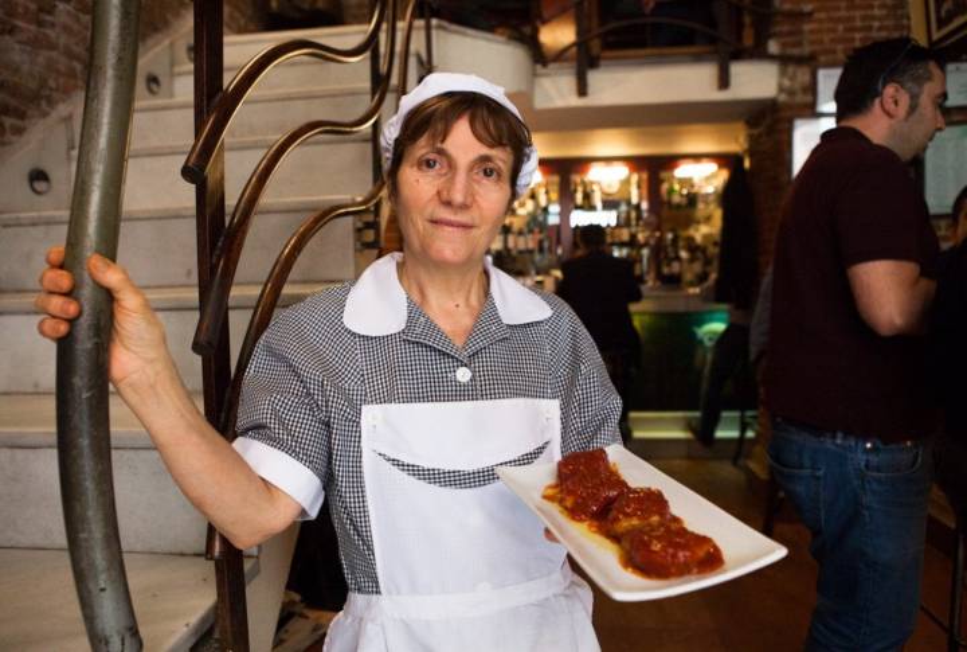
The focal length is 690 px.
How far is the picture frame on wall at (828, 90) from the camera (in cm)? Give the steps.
Opposite edges: (828, 67), (827, 114)
Physical size ≈ 29.7 cm
Size in pixels = √((828 − 827)² + (114 − 67)²) = 47 px
Depth = focal length × physical size / size in pixels = 690 × 29.7 / 47 = 436.0 cm
